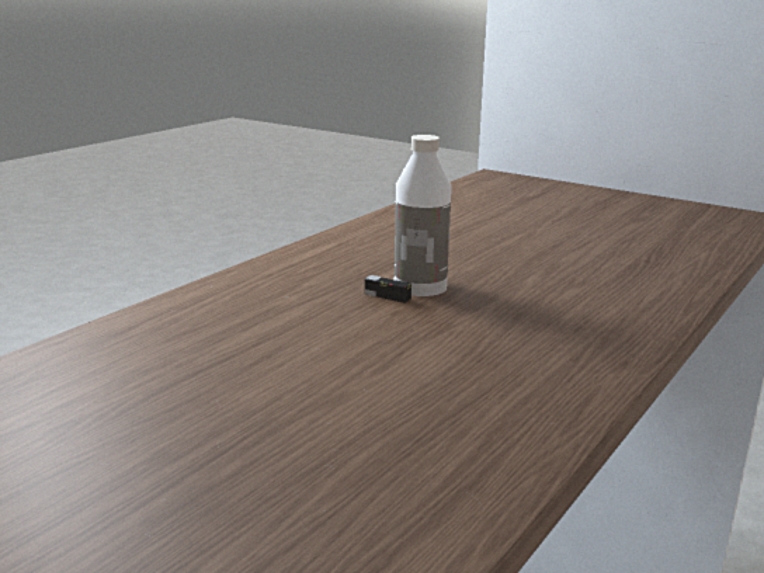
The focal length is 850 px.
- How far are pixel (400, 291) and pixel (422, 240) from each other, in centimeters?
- 6.0 centimetres
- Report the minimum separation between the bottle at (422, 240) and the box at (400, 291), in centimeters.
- 1.1 centimetres
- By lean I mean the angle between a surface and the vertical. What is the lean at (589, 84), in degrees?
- 0 degrees
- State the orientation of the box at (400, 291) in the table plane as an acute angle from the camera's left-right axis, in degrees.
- 30 degrees
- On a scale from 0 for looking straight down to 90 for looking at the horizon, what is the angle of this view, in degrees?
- 69 degrees
